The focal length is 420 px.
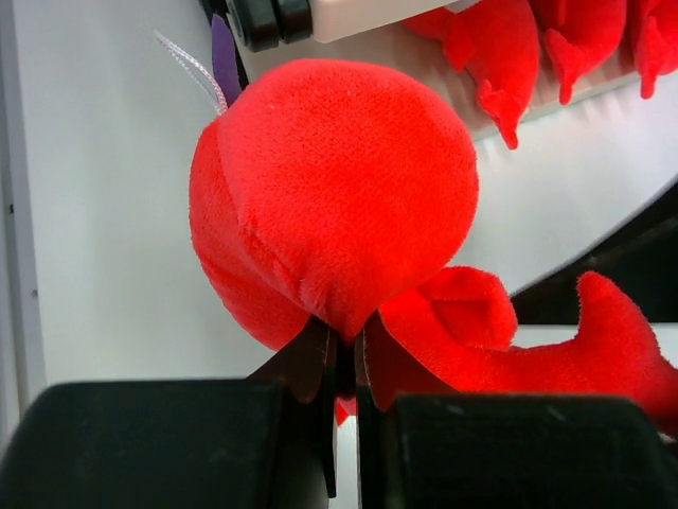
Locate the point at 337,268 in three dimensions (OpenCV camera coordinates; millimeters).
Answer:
(-2, 3, 104)

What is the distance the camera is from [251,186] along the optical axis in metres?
0.11

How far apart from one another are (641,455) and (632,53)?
475 millimetres

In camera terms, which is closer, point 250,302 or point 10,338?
point 250,302

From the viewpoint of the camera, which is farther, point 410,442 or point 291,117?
point 291,117

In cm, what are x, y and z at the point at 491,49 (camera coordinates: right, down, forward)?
(12.0, -16.9, 33.7)

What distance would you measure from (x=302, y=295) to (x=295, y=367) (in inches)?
1.09

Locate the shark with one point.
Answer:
(339, 202)

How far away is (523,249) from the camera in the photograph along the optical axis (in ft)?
1.25

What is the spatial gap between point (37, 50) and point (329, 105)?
1.338ft

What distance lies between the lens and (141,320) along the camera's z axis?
334mm

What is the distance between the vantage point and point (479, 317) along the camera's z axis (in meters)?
0.14

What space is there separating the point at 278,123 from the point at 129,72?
0.35 metres

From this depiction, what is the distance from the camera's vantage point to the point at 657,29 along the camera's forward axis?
0.35 metres

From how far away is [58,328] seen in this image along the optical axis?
0.33 meters

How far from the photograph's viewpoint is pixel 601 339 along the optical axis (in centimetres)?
13.5

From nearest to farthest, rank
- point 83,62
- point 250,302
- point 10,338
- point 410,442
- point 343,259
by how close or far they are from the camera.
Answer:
1. point 410,442
2. point 343,259
3. point 250,302
4. point 10,338
5. point 83,62

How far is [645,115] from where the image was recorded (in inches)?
16.80
